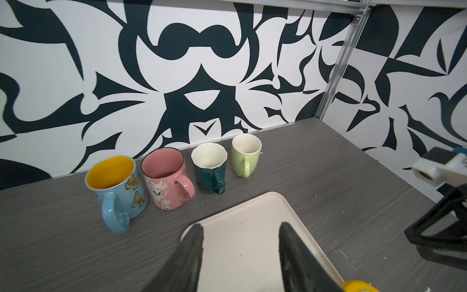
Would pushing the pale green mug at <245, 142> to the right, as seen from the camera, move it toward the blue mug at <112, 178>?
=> no
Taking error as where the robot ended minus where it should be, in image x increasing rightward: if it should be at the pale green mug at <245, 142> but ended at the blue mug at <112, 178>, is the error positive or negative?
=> negative
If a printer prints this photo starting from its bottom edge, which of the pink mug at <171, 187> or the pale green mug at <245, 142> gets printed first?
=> the pink mug
